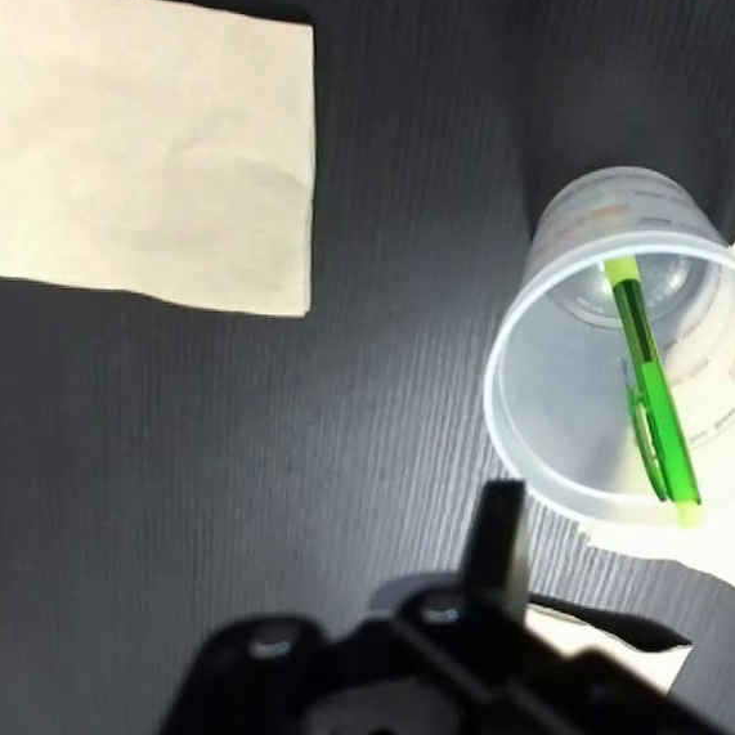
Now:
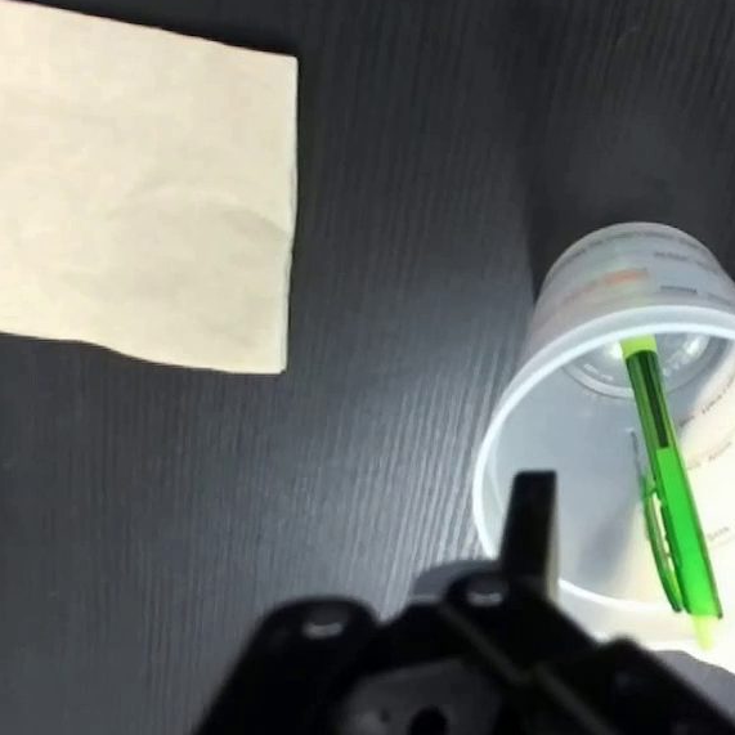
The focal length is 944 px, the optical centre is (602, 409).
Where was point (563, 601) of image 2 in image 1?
[565, 497]
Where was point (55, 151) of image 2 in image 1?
[100, 117]
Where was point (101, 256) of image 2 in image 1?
[142, 212]
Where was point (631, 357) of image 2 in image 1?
[618, 286]
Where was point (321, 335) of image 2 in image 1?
[340, 278]
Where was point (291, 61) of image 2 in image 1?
[308, 29]
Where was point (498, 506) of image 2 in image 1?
[506, 413]
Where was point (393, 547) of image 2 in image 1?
[410, 472]
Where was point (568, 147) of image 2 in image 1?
[556, 100]
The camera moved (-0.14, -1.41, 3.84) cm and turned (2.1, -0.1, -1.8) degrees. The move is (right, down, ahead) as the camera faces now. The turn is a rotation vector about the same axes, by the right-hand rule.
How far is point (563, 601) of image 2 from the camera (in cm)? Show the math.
In image 1: (565, 497)
Lens distortion: small
With the camera's turn undone = (565, 497) rotated by (-2.1, 0.1, 1.8) degrees = (563, 531)
Parallax in y = 531 - 601 = -70 px
Pixels from centre = 531 - 409 = 122 px
Depth = (focal length * move down - pixels from centre * move ahead) / parallax = (944 * (-1.41) - 122 * 3.84) / (-70) = (-1331.04 - 468.48) / (-70) = -1799.52 / (-70) = 25.7 cm
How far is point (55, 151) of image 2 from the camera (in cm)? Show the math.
In image 1: (100, 117)
Lens distortion: small
With the camera's turn undone = (100, 117) rotated by (-2.1, 0.1, 1.8) degrees = (116, 139)
Parallax in x = 116 - 55 = 61 px
Pixels from centre = 116 - 602 = -486 px
Depth = (focal length * move right - pixels from centre * move ahead) / parallax = (944 * (-0.14) - (-486) * 3.84) / 61 = (-132.16 - (-1866.24)) / 61 = 1734.08 / 61 = 28.4 cm
